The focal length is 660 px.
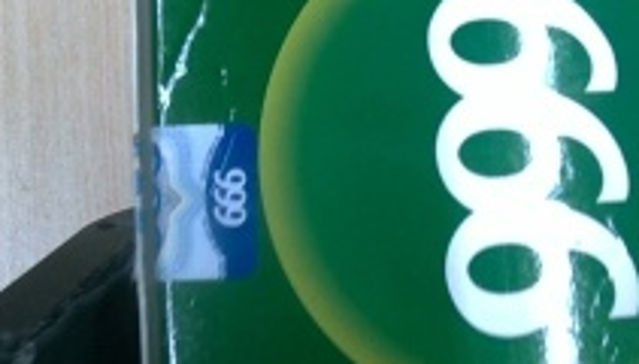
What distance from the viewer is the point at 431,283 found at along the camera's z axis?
0.209 ft

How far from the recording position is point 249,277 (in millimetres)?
66

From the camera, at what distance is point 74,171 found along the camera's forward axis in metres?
0.15

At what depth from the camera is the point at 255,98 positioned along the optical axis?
0.222 ft

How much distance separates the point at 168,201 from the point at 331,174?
0.02 m

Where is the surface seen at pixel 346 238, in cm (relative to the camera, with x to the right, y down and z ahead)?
(0.3, 0.6, 6.5)

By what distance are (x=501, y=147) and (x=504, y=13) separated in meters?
0.01

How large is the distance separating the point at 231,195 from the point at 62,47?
99 mm

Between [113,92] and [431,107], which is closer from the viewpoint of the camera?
[431,107]

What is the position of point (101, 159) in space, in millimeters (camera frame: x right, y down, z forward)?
(-44, -5, 146)

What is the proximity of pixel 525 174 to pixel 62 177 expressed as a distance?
4.32 inches

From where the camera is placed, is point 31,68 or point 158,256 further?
point 31,68

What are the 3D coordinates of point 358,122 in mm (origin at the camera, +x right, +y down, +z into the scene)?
(4, -6, 66)

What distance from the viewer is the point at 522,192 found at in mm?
64

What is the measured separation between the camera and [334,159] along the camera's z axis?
6.6 centimetres

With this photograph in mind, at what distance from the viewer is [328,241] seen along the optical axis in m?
0.07

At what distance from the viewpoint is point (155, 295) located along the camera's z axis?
2.46 inches

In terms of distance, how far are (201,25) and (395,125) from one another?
22 mm

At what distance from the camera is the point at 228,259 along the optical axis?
6.6 cm

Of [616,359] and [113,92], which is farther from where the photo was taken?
[113,92]
